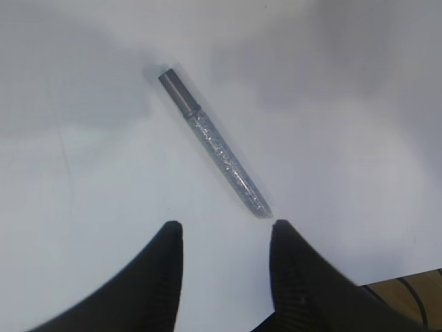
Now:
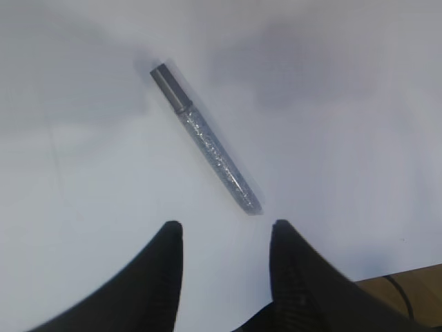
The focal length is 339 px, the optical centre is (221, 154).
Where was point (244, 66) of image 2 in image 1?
[252, 68]
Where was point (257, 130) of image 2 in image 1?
[265, 133]
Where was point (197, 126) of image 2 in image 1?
[205, 130]
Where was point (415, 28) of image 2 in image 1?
[425, 27]
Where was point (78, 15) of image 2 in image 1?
[86, 21]
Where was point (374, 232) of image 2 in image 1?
[386, 234]
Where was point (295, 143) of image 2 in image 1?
[304, 145]
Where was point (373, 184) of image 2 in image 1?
[384, 186]
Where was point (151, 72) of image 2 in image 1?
[159, 78]
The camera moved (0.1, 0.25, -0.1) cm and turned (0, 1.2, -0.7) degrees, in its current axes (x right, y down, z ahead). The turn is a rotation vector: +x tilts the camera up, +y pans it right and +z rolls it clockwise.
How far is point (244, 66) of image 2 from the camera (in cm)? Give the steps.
Same point in image 1: (252, 68)
Lens distortion: small
Without the rotation = (252, 68) rotated by (0, -1.2, 0.7) degrees = (246, 68)
Shift in x = 246 - 244 = 2 px, too small to triangulate
Depth by eye ~ 24.1 cm
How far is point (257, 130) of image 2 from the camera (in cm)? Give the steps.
Same point in image 1: (265, 133)
Lens distortion: small
Without the rotation = (265, 133) rotated by (0, -1.2, 0.7) degrees = (258, 134)
Shift in y = 134 - 130 = 4 px, too small to triangulate
Depth by eye ~ 25.4 cm
